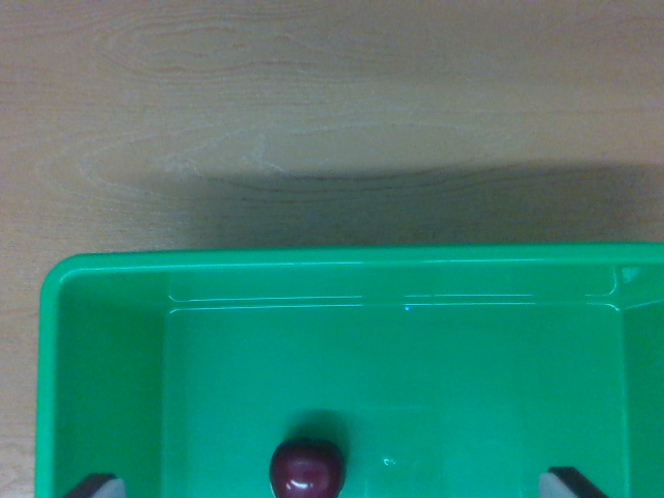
Q1. what is distance of the point at (x=175, y=444) to the camera
A rough figure will do.
A1. It's 18in away.

Q2. how far away is the point at (x=560, y=296) from the camera in this shot
A rough figure will do.
A2. 17in or so.

Q3. Estimate the camera's range to the point at (x=182, y=357). A rough figure will do.
A3. I'd estimate 19in.

Q4. How distant is the point at (x=560, y=296) from the point at (x=522, y=32)? A rough figure will do.
A4. About 8in.

Q5. Estimate depth: the point at (x=522, y=32). A rough figure will do.
A5. Roughly 19in from the viewpoint.

Q6. Work out how far the point at (x=537, y=88) is from the camera's viewpoint. A rough figure will do.
A6. The point at (x=537, y=88) sits about 18in away.

